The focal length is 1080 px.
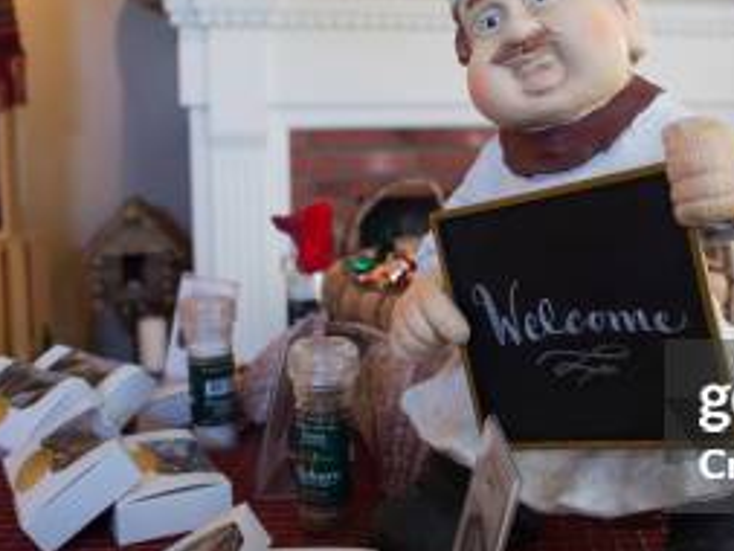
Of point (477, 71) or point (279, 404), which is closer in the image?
point (477, 71)

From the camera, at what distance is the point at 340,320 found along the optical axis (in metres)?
1.28

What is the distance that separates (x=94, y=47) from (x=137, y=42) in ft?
0.42

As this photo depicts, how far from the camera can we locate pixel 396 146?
279cm

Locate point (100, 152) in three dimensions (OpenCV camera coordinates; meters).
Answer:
(-0.81, -0.38, 3.43)

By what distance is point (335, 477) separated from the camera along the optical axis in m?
1.06

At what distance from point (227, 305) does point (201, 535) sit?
53 cm

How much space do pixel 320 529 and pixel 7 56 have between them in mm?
2217

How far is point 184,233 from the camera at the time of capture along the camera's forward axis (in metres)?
3.23

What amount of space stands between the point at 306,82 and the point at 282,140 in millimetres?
154

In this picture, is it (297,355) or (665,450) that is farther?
(297,355)

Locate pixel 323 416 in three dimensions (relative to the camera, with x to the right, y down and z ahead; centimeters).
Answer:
(-4, 14, 107)

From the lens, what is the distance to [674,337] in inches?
31.7

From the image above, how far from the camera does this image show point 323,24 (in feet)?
8.68

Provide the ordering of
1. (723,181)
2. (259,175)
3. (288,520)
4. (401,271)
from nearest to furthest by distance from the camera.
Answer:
1. (723,181)
2. (288,520)
3. (401,271)
4. (259,175)

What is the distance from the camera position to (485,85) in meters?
0.88

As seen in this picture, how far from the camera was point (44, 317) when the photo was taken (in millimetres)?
3274

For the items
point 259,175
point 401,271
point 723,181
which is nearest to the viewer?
point 723,181

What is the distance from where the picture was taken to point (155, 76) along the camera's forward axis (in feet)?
11.1

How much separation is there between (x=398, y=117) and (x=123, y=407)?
1564mm

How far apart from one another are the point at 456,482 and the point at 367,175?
1.90 meters

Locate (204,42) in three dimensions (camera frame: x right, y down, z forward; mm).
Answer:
(-380, -557, 2611)

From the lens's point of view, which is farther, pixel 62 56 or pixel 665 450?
pixel 62 56
